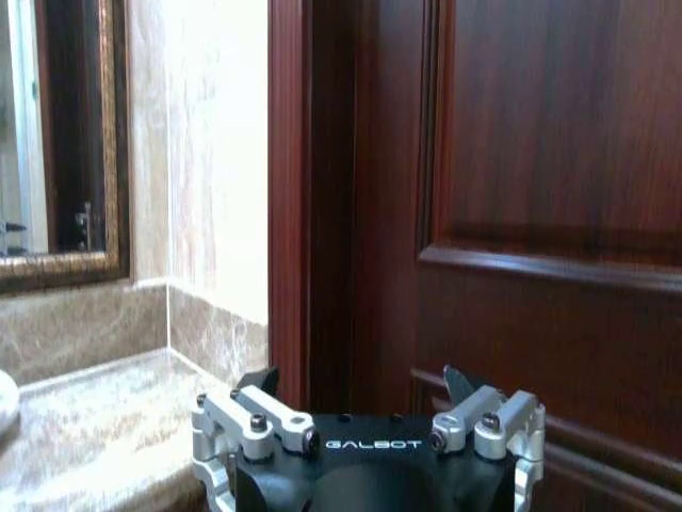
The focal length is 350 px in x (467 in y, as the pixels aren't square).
Prompt: Looking at this photo, what's the depth of point [290, 217]?
Response: 50.0 cm

Prompt: Depth of point [411, 179] from the viewer?
Response: 49.4 cm

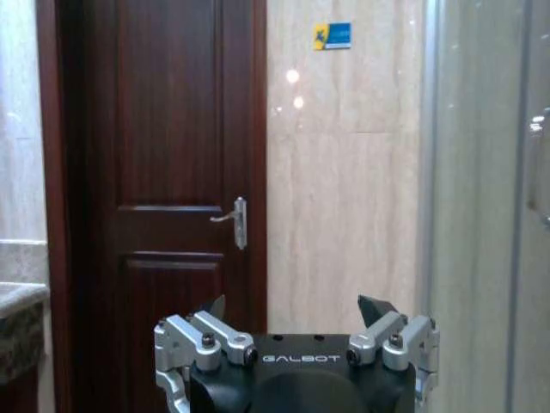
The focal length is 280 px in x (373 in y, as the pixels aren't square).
Prompt: Looking at this photo, what's the depth of point [179, 263]?
Response: 110.6 cm

Prompt: Depth of point [30, 148] from the viewer?
Response: 103.3 cm

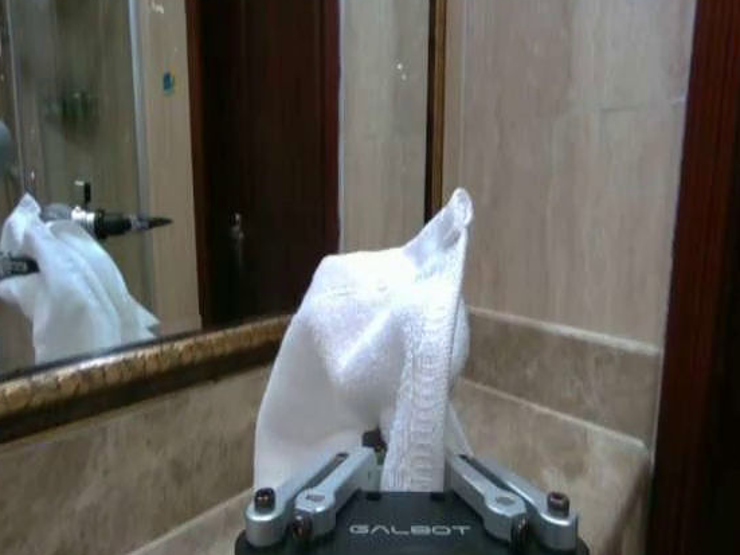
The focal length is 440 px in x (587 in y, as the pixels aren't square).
Prompt: Looking at this photo, what's the depth of point [58, 544]?
Response: 41.4 cm

Prompt: Depth of point [94, 527] from the viewer?
Response: 43.6 cm

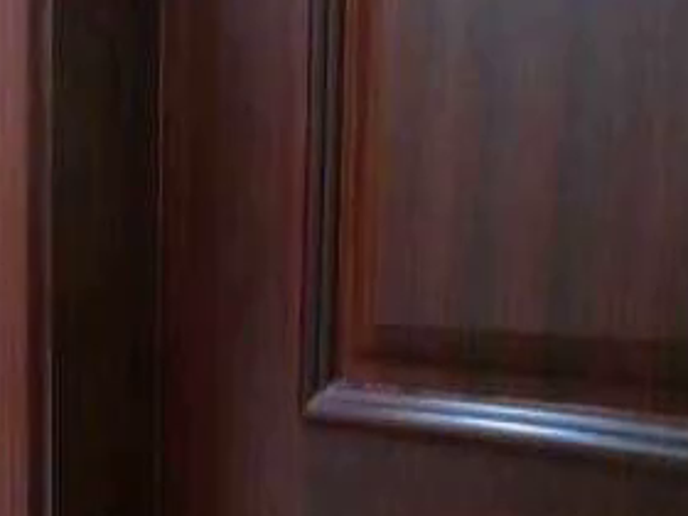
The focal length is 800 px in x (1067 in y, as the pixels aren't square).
Prompt: Looking at this photo, what's the depth of point [517, 286]?
Response: 43.3 cm

Prompt: Depth of point [187, 504] from the viewer?
Response: 52.3 cm

